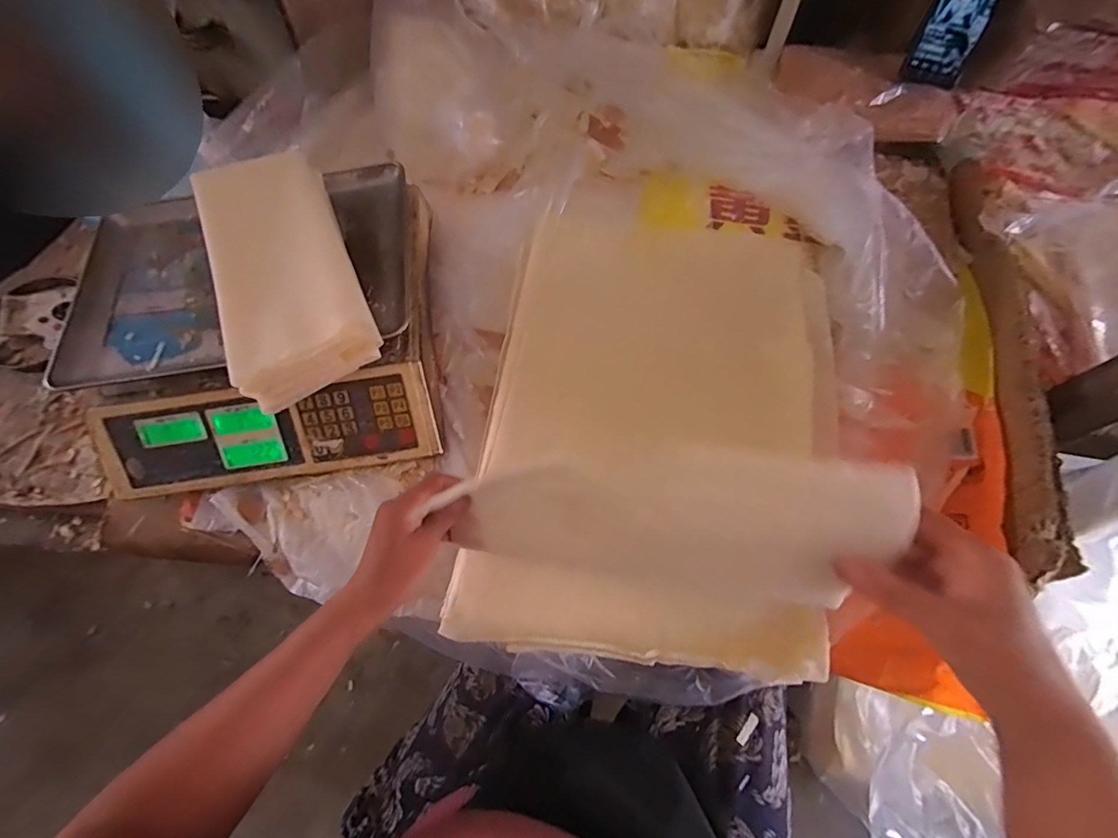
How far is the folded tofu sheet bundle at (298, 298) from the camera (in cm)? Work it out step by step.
Endpoints: (227, 164), (313, 393)
Physical size ≈ 22.2 cm
Apparent size = √((313 − 227)² + (393 − 164)²) = 245 px
Focal length ≈ 470 px
Depth = focal length × physical size ÷ apparent size = 470 × 22.2 ÷ 245 = 42.6 cm
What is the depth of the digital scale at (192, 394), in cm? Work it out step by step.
Endpoints: (47, 367), (427, 314)
Physical size ≈ 40.8 cm
Apparent size = √((427 − 47)² + (367 − 314)²) = 384 px
Depth = focal length × physical size ÷ apparent size = 470 × 40.8 ÷ 384 = 49.9 cm
